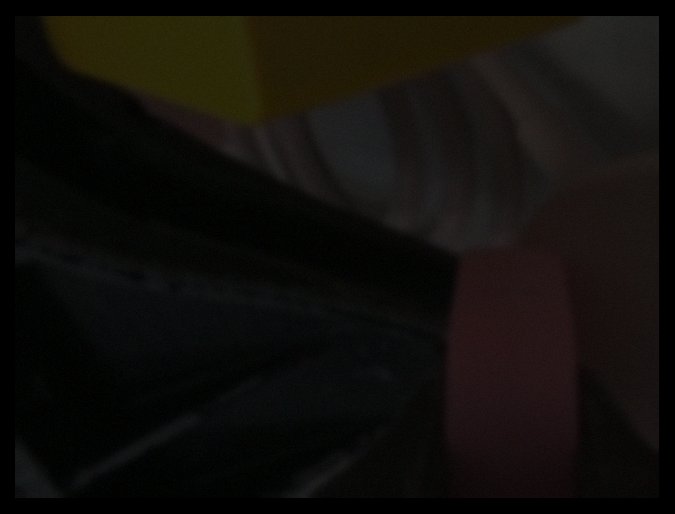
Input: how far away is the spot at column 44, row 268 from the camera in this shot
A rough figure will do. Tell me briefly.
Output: Roughly 15 centimetres.
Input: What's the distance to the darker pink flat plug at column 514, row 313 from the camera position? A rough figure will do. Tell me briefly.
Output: Estimated at 12 centimetres.
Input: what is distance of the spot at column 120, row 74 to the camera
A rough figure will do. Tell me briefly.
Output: 13 centimetres.
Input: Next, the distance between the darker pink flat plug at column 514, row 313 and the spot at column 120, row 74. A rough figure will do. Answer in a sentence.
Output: They're about 6 centimetres apart.
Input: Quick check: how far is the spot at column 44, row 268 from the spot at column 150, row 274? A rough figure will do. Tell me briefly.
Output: 2 centimetres or so.
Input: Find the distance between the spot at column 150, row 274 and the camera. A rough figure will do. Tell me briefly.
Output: Maybe 14 centimetres.
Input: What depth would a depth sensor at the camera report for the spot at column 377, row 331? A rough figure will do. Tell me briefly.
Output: 16 centimetres.
